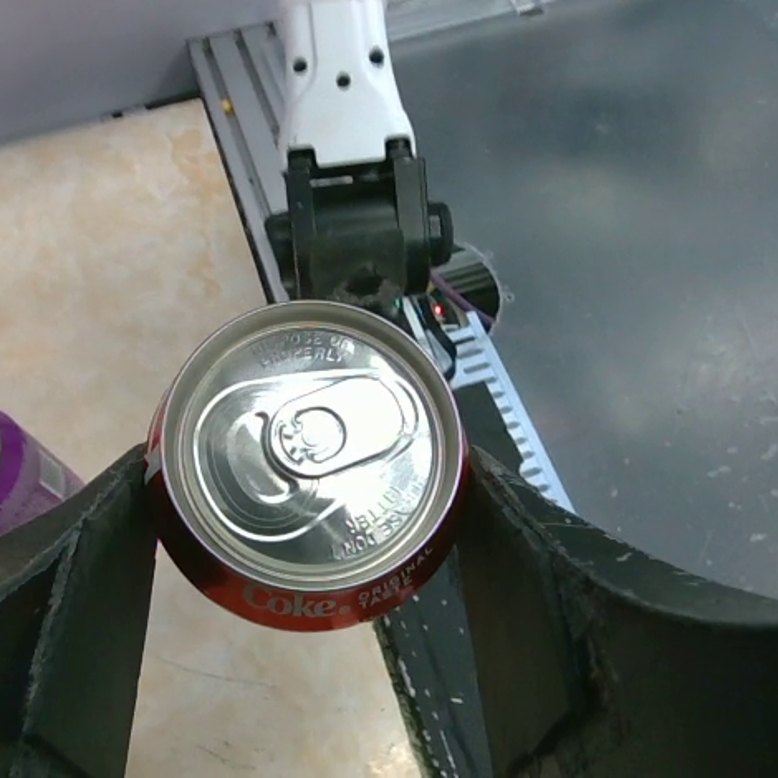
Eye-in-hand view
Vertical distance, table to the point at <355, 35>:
18.4 cm
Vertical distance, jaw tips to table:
24.1 cm
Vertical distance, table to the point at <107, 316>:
0.0 cm
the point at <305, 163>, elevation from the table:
15.3 cm
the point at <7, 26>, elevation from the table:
5.4 cm
